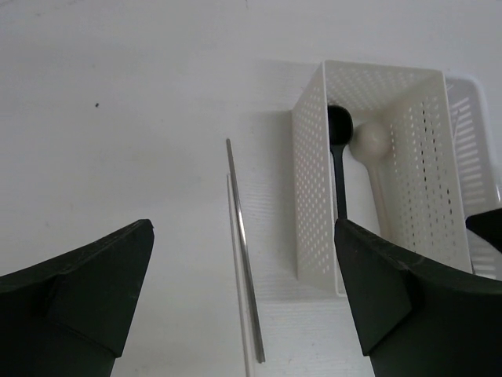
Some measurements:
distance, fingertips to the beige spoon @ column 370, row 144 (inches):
9.7
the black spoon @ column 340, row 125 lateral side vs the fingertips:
right
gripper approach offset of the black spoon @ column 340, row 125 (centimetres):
18.5
